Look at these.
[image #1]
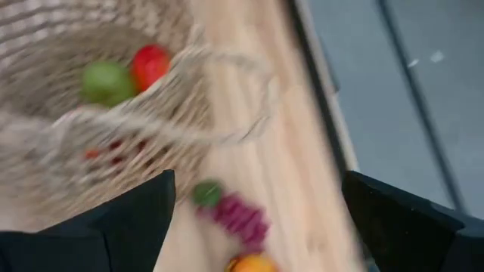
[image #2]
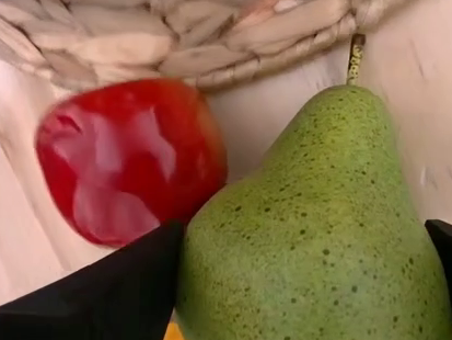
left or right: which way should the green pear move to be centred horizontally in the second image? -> Left.
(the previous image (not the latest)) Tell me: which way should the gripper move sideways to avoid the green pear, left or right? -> Right.
